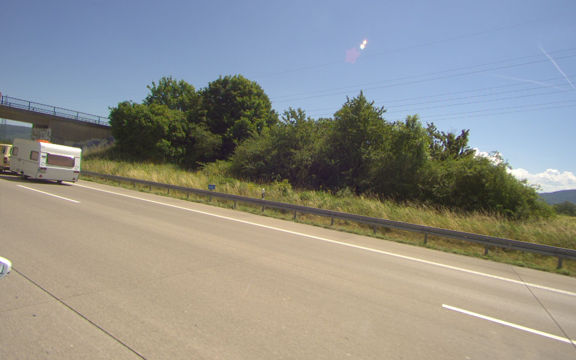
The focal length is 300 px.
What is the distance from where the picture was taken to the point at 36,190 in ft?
43.3

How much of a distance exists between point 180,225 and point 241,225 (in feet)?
7.56

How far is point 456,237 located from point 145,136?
114 feet

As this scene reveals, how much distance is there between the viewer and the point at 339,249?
8.34 meters

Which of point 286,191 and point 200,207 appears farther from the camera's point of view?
point 286,191

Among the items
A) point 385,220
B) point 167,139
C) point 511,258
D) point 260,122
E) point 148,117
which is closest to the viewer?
point 511,258

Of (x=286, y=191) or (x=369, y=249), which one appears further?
(x=286, y=191)

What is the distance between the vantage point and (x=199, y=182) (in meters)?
23.2

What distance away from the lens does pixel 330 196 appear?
18.6m

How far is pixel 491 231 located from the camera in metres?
12.9

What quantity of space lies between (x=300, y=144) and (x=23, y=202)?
19.6 meters

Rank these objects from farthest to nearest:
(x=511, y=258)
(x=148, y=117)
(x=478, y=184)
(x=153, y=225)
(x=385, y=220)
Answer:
(x=148, y=117) → (x=478, y=184) → (x=385, y=220) → (x=511, y=258) → (x=153, y=225)

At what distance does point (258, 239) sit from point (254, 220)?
4.27 m

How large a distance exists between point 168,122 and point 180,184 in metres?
17.5

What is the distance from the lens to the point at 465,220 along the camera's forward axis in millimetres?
15651

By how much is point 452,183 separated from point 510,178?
10.3 ft

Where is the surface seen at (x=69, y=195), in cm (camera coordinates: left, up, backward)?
(948, -30, -1278)

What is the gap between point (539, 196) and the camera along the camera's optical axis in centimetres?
1809

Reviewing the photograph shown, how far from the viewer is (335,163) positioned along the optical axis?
2179cm

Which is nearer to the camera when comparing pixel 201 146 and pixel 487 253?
pixel 487 253

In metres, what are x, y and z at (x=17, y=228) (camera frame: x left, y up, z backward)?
(5.44, -0.77, -5.92)

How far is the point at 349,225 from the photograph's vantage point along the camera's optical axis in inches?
610

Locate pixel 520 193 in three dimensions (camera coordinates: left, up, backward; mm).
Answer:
(-13002, -319, -16686)
